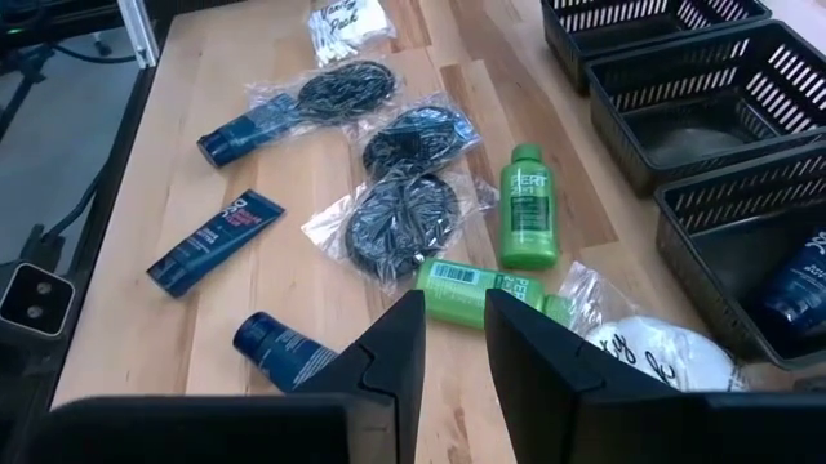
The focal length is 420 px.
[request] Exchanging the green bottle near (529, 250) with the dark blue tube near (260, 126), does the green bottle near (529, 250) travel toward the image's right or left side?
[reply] left
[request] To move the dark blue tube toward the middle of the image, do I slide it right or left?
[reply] right
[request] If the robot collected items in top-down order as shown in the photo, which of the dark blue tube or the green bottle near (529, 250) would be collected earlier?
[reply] the dark blue tube
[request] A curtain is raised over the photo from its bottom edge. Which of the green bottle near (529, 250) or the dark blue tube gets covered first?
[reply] the green bottle
